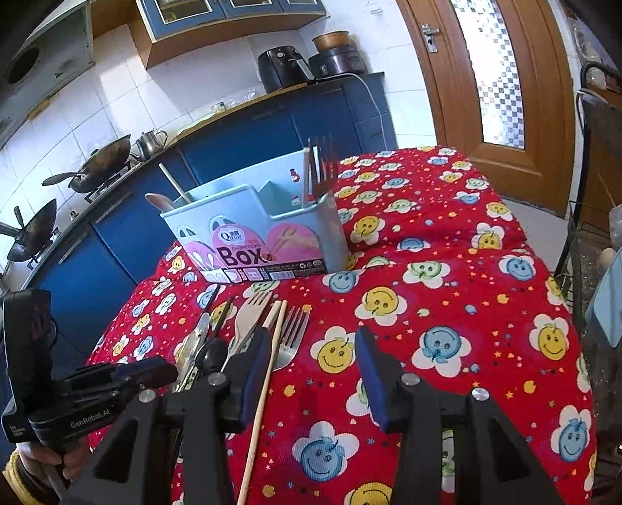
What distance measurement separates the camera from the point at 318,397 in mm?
138

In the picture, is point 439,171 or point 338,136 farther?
point 338,136

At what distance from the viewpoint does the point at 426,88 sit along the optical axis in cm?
104.5

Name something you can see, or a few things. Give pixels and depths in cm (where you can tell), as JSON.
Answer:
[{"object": "metal fork", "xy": [290, 336], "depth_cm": 18.6}, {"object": "wooden door", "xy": [491, 74]}]

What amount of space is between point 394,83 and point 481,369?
1.58 metres

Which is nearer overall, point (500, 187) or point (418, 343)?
point (418, 343)

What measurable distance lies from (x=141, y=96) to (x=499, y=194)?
2.03 m

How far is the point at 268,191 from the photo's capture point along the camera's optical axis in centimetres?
25.0

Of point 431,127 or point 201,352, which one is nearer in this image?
point 201,352

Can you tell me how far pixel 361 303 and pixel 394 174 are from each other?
25.1 centimetres

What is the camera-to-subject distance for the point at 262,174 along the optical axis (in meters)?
0.25

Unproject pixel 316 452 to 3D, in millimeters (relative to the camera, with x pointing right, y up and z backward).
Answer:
(3, -116, -107)

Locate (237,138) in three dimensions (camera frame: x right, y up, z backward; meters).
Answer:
(-0.264, 0.420, -0.795)

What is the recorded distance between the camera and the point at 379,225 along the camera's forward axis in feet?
0.86

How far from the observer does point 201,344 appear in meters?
0.21

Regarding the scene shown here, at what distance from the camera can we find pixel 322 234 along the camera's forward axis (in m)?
0.22

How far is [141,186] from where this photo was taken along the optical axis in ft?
2.04

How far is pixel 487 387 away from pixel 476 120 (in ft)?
4.68
